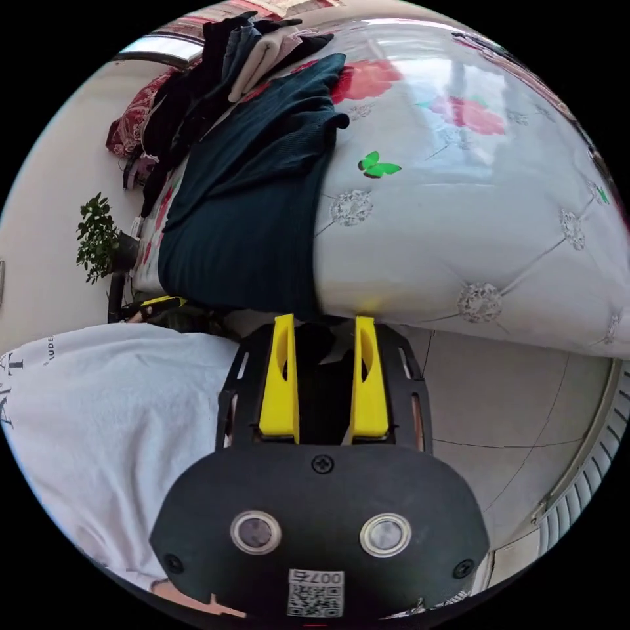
<question>For the surface at (438, 186) and the surface at (231, 168), whose distance to the camera is larger?</question>
<answer>The surface at (231, 168).</answer>
<question>Depth of the surface at (256, 237) from the viewer?</question>
<answer>Around 21.1 centimeters.</answer>
<question>I want to know how far the surface at (315, 280) is from the camera.</question>
<answer>Around 18.5 centimeters.</answer>
